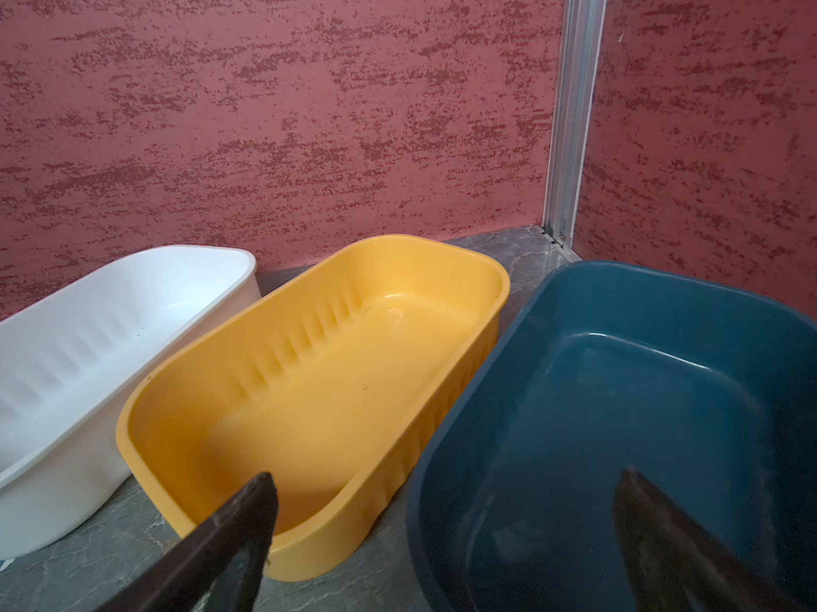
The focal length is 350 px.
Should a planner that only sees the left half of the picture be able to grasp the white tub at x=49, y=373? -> Yes
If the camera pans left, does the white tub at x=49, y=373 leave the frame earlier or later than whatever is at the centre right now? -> Later
